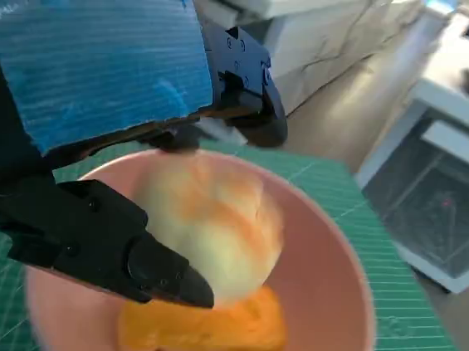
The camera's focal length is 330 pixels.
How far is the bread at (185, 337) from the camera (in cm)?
21.4
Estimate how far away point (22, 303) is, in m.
0.234
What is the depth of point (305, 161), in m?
0.494
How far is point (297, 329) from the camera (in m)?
0.234
